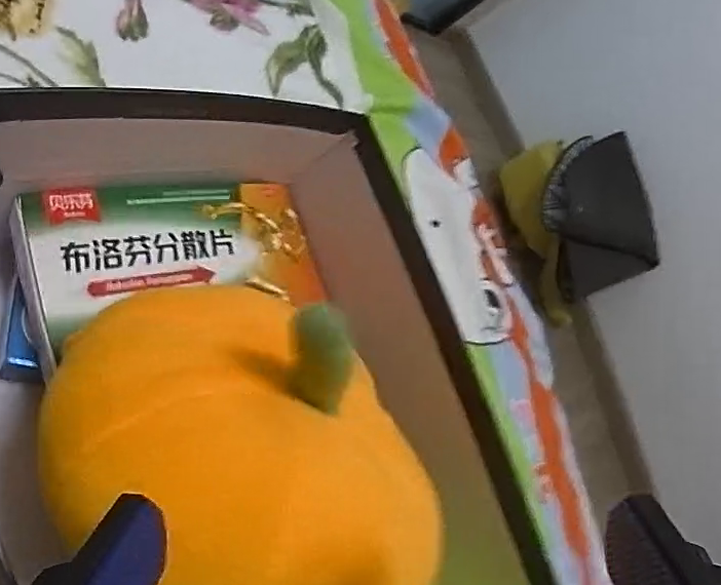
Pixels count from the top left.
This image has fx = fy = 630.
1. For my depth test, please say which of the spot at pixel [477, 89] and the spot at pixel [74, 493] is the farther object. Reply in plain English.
The spot at pixel [477, 89].
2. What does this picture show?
A gripper's view of an open box holding a soft plush and a medicine packet, set on patterned fabric, with a bin on the floor near a wall.
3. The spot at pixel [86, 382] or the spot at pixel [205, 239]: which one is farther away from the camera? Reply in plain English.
My answer is the spot at pixel [205, 239].
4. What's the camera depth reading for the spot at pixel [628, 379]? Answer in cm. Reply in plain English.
The depth is 172.4 centimetres.
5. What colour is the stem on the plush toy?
Green
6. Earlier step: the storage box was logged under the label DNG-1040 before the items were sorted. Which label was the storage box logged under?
DNG-1040
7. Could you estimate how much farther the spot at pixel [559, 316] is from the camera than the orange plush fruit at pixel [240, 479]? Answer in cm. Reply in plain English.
Estimated 153.4 centimetres.
